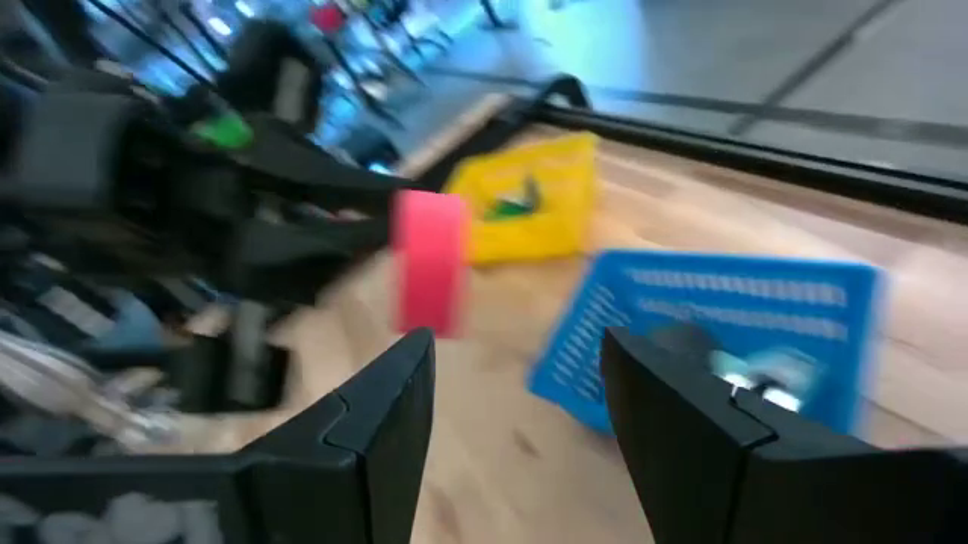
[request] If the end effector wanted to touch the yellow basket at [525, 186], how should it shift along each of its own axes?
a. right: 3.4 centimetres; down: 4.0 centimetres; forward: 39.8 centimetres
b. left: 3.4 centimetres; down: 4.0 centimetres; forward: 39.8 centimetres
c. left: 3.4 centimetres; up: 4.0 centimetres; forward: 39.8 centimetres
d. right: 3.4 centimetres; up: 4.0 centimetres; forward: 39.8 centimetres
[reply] a
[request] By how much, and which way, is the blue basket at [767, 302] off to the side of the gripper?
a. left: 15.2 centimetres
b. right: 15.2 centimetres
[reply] b
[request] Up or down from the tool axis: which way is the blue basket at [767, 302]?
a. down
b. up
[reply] a
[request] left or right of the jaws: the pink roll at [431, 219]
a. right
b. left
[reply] b
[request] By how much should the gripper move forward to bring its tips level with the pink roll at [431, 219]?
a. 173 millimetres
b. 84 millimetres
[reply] b
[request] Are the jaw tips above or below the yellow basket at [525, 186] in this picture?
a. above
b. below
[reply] b
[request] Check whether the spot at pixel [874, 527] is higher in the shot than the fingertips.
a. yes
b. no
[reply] b
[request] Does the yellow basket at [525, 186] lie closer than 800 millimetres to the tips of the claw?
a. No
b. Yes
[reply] b
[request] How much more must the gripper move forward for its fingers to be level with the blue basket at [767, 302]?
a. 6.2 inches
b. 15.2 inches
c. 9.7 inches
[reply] a
